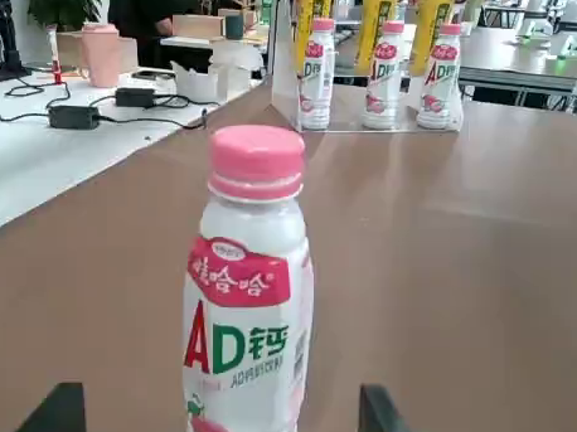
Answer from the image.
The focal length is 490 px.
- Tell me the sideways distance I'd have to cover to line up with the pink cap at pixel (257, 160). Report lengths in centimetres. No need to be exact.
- Right 1cm.
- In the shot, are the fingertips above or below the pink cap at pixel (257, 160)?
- Below.
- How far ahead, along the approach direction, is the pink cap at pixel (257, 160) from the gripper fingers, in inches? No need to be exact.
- 2in.
